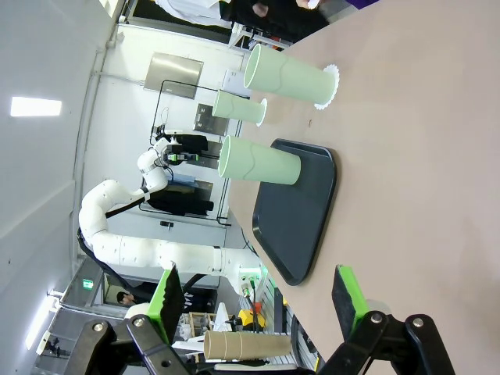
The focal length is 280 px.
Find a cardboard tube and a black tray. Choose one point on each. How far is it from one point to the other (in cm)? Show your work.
Cardboard tube: pixel (223, 345), depth ≈ 69.4 cm
Black tray: pixel (291, 212), depth ≈ 59.1 cm
Offset in the image plane ≈ 40.6 cm
Depth offset = 69.4 - 59.1 = 10.3 cm
Distance = √(offset in the image plane² + depth offset²) = √(40.6² + 10.3²) = 41.9 cm
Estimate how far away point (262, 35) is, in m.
2.819
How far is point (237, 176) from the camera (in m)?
0.556
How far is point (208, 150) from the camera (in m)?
4.166
